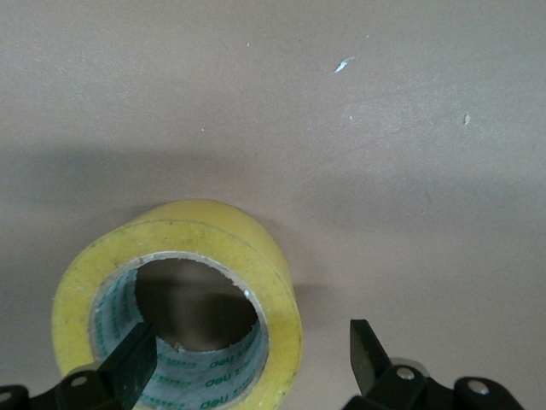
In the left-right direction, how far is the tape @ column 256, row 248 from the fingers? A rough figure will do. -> 3 millimeters to the right.
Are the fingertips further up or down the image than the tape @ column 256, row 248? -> Down.
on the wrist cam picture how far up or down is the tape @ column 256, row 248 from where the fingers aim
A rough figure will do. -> 46 millimeters up.
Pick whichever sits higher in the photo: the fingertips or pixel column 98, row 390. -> The fingertips.
